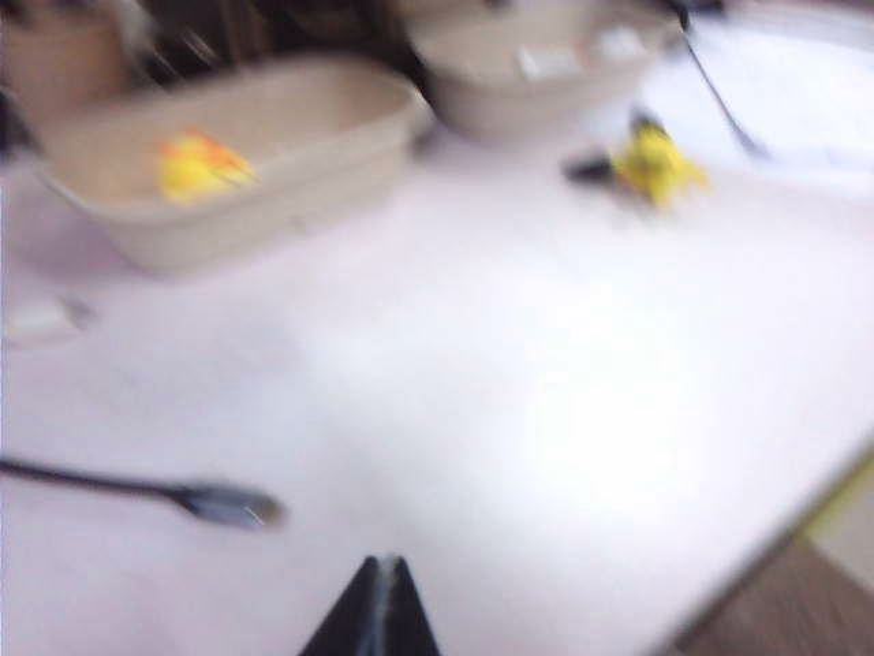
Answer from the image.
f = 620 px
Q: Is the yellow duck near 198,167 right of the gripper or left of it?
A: Left.
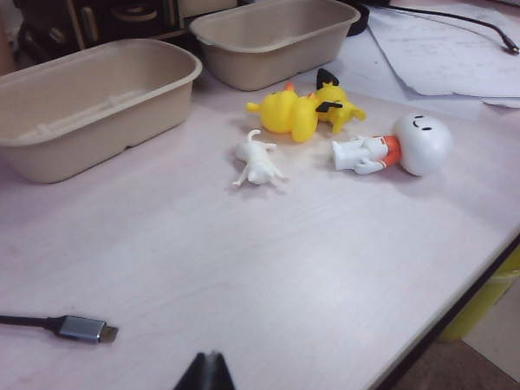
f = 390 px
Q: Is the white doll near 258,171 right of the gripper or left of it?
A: Right.
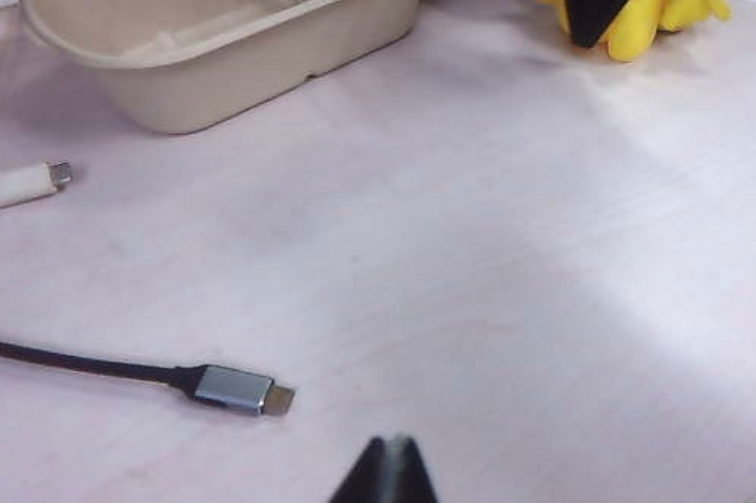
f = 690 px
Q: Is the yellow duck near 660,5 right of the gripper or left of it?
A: Right.
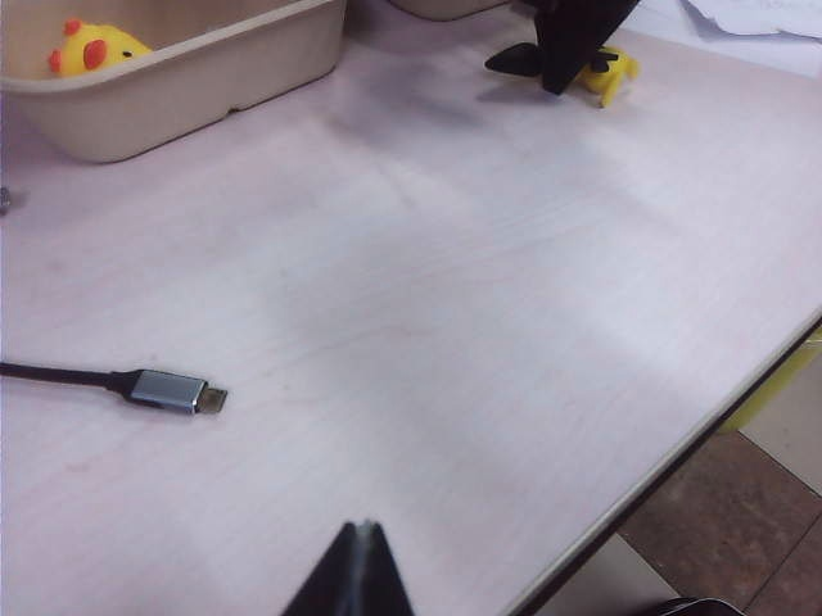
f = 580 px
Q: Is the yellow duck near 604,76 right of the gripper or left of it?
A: Right.
